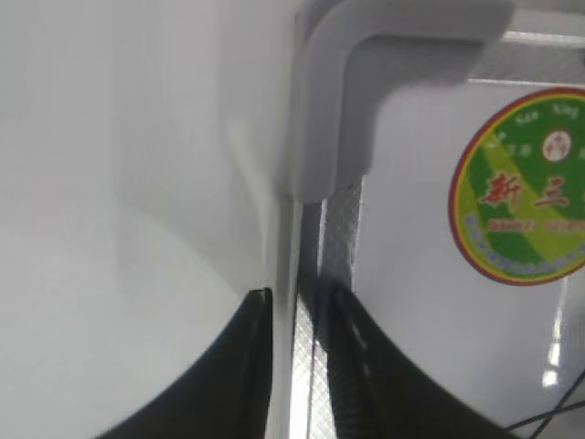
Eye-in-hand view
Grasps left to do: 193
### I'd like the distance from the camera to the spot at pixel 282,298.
The spot at pixel 282,298 sits about 12.6 cm away.

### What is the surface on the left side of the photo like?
Plain, pale and smooth

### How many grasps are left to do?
There are 193 grasps left to do.

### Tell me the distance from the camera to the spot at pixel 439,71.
Depth: 11.0 cm.

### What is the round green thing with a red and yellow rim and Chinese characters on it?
A sticker or label

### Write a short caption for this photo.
Dark gripper fingers reach toward a pale object with a grey corner piece and a round green sticker.

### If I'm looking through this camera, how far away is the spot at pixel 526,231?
Looks like 12.7 cm.

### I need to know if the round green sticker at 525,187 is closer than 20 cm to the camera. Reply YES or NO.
YES

